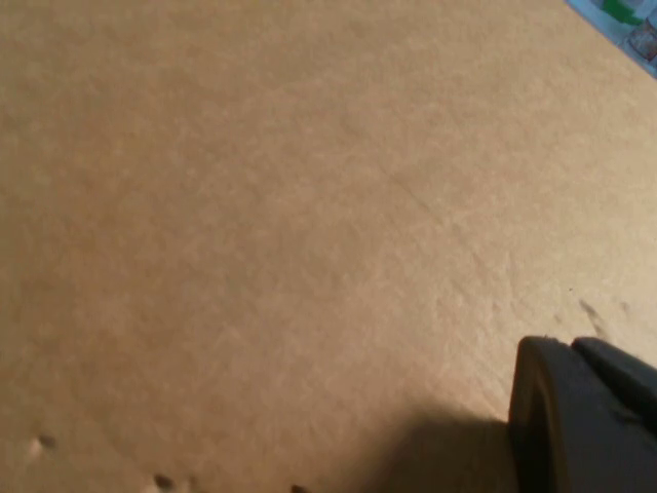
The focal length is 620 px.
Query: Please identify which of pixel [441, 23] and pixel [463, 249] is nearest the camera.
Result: pixel [463, 249]
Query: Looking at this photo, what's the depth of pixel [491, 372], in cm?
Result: 12.2
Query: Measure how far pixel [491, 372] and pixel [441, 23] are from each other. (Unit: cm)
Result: 11.5
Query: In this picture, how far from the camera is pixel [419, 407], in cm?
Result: 11.2
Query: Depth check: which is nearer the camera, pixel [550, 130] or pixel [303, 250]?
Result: pixel [303, 250]
